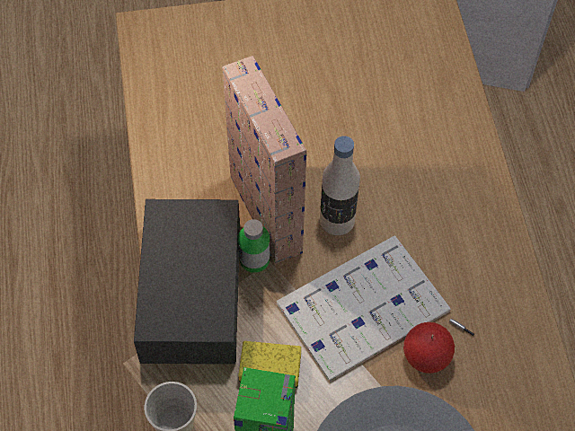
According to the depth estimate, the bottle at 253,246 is 1.72 m from the camera.
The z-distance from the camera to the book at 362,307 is 1.75 m.
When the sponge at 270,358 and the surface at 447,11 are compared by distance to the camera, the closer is the sponge at 270,358.
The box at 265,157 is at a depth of 1.57 m.
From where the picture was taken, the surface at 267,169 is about 1.59 m away.
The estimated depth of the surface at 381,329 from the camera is 1.73 m.
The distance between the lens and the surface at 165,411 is 1.66 m.
